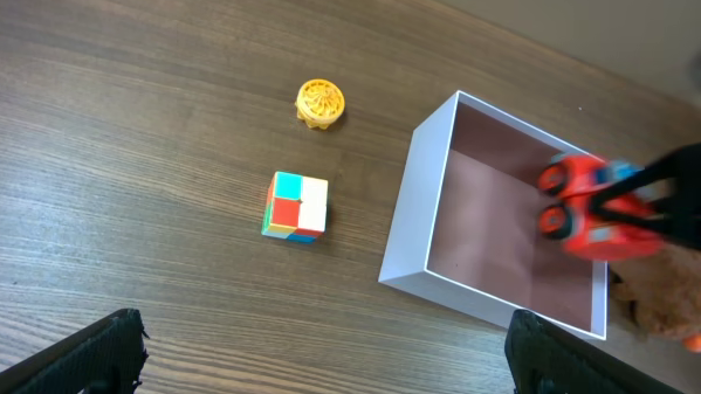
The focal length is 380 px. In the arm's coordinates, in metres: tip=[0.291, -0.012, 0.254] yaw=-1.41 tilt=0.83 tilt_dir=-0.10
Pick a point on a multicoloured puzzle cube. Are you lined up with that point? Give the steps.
Multicoloured puzzle cube: at (296, 197)
Spot straight below the gripper: (240, 327)
Gap right in the image ≈ 0.035 m
Gap up in the image ≈ 0.110 m
Image right, in the arm's axes = (cos(yaw), sin(yaw)) = (cos(-1.41), sin(-1.41)) = (0.160, -0.987)
Image up, in the arm's axes = (-sin(yaw), cos(yaw)) = (0.987, 0.160)
Move = gap right × image right + gap up × image up = 0.035 × (0.160, -0.987) + 0.110 × (0.987, 0.160) = (0.114, -0.017) m
Goal = tip + move = (0.291, -0.012) + (0.114, -0.017) = (0.405, -0.029) m
Length of the move = √(0.114² + (-0.017)²) = 0.115 m
Lined up (within 0.02 m)? 0.115 ≥ 0.02, so no
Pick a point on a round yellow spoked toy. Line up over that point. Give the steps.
Round yellow spoked toy: at (320, 103)
Spot straight below the gripper: (240, 327)
Gap right in the image ≈ 0.061 m
Gap up in the image ≈ 0.227 m
Image right, in the arm's axes = (cos(yaw), sin(yaw)) = (cos(-1.41), sin(-1.41)) = (0.160, -0.987)
Image up, in the arm's axes = (-sin(yaw), cos(yaw)) = (0.987, 0.160)
Move = gap right × image right + gap up × image up = 0.061 × (0.160, -0.987) + 0.227 × (0.987, 0.160) = (0.234, -0.024) m
Goal = tip + move = (0.291, -0.012) + (0.234, -0.024) = (0.525, -0.036) m
Length of the move = √(0.234² + (-0.024)²) = 0.235 m
Lined up already (within 0.02 m)? 0.235 ≥ 0.02, so no
